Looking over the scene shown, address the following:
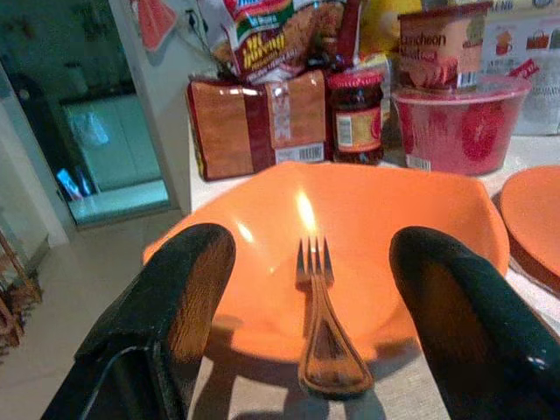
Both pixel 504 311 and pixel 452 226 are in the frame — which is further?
pixel 452 226

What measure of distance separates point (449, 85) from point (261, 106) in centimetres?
20.2

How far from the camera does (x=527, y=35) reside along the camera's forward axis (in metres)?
0.394

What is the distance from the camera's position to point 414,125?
36.7 centimetres

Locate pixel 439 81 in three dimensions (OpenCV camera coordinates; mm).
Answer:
(160, -129, 359)

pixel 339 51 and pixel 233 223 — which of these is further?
pixel 339 51

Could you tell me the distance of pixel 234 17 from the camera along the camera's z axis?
0.381 meters

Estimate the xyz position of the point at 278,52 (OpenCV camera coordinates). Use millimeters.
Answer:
(-4, -178, 404)

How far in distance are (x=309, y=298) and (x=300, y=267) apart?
0.029 m

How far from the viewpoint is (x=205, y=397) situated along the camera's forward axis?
17.8cm

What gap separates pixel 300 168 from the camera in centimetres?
29.0

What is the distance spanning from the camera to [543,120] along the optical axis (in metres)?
0.429

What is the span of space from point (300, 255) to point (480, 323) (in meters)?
0.194

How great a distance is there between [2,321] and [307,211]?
57.68 inches

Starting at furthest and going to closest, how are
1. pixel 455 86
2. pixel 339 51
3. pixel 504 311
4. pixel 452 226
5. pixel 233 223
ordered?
pixel 339 51 > pixel 455 86 > pixel 233 223 > pixel 452 226 > pixel 504 311

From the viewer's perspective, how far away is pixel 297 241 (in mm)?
263

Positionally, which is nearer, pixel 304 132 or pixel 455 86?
pixel 455 86

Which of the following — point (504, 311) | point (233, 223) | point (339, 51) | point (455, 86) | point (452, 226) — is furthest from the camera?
point (339, 51)

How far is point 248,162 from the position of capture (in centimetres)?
44.6

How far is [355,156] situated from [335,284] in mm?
221

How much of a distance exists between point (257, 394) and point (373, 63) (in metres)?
0.389

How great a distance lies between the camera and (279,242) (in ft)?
0.850

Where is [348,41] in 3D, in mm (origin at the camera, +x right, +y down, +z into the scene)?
(77, -194, 411)
